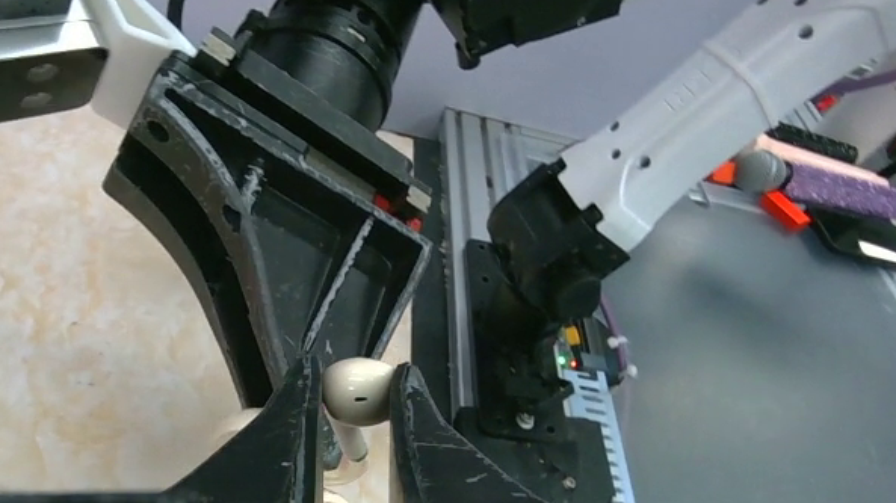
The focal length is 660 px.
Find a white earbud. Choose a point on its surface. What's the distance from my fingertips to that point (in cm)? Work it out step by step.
Where the fingertips would meet: at (355, 382), depth ≈ 14.9 cm
White earbud: at (360, 376), depth ≈ 13.8 cm
Forward = object depth - fingertip depth = 13.8 - 14.9 = -1.1 cm
Right of the fingertips ≈ 0.1 cm
Down from the fingertips ≈ -0.3 cm
Total distance = sqrt(forward^2 + right^2 + down^2) = sqrt((-1.1)^2 + 0.1^2 + (-0.3)^2) = 1.1 cm
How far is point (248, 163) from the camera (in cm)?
20.0
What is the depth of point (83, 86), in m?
0.216
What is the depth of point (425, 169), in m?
0.683
